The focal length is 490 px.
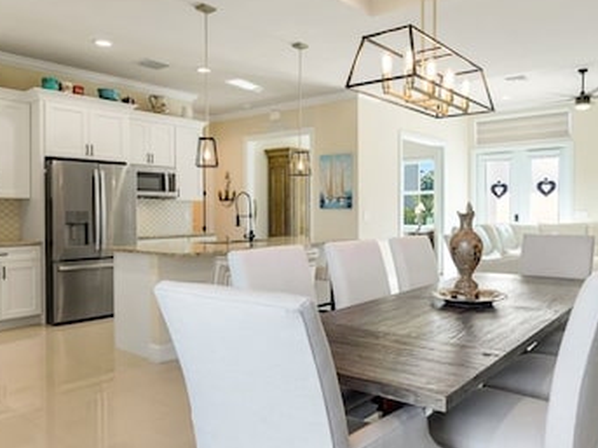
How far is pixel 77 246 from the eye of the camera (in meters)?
5.47

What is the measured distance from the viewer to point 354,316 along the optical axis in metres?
2.16

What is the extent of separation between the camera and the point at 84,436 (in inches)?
110

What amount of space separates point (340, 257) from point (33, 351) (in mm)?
3096

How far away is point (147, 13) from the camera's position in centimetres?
410

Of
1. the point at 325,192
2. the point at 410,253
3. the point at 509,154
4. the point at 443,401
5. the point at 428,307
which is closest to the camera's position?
the point at 443,401

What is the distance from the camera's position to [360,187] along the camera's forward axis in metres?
6.21

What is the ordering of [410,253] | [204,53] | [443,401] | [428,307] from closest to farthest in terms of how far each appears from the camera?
1. [443,401]
2. [428,307]
3. [410,253]
4. [204,53]

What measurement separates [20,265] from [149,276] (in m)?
2.01

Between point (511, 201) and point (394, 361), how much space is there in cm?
740

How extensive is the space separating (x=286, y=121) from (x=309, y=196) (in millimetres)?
1145

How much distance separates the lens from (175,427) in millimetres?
2829

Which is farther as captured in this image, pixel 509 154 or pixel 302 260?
pixel 509 154

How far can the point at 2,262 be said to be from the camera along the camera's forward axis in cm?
523

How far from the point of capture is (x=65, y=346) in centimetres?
461

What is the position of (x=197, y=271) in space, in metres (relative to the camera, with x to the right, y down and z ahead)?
(-0.78, 0.38, 4.10)

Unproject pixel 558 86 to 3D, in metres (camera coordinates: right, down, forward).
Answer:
(3.64, -1.93, 6.43)

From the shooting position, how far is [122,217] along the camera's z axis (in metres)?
5.81

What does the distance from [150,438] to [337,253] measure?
4.51ft

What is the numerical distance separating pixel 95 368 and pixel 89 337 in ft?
3.41

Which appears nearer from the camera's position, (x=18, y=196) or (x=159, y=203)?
(x=18, y=196)

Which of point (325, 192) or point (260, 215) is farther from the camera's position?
point (260, 215)

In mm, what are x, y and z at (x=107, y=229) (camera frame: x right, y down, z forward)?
(-2020, 54, 5667)
